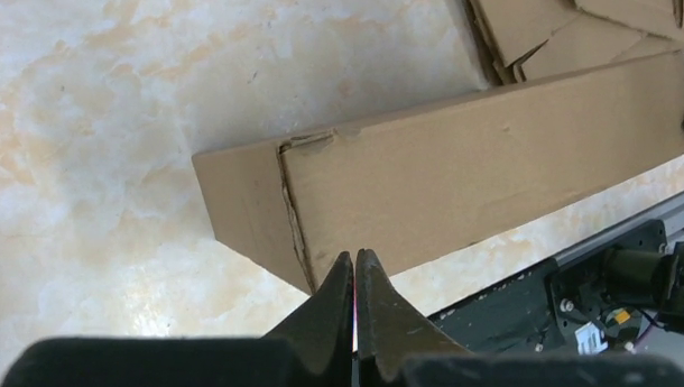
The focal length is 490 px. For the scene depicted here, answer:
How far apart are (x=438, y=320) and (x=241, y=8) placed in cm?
30.4

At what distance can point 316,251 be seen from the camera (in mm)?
183

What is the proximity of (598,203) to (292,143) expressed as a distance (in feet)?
1.505

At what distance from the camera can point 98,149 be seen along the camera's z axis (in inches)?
12.23

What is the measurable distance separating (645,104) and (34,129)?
13.95 inches

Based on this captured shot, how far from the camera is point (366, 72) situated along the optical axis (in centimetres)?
39.0

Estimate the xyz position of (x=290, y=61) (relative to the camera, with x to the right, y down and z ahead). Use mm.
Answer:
(-38, -98, 363)

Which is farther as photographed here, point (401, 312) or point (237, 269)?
point (237, 269)

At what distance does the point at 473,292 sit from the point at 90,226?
32.4 centimetres

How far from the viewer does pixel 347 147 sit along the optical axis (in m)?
0.185

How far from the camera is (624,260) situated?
1.621ft

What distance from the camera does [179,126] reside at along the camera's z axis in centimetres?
33.1

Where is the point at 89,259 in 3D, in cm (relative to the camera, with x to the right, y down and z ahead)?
(-16.0, 4.2, 31.1)

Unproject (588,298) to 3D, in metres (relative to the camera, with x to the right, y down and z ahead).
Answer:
(0.262, 0.112, 0.504)

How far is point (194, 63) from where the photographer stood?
333 mm

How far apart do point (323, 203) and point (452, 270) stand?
28.5cm

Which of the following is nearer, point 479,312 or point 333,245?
point 333,245

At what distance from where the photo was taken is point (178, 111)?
1.084 feet

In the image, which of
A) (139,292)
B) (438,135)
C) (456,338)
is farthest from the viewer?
(456,338)

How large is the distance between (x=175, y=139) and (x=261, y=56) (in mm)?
86

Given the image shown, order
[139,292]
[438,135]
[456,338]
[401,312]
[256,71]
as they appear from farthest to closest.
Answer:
[456,338]
[256,71]
[139,292]
[438,135]
[401,312]

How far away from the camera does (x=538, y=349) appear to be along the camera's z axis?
48.1cm

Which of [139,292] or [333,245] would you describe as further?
[139,292]
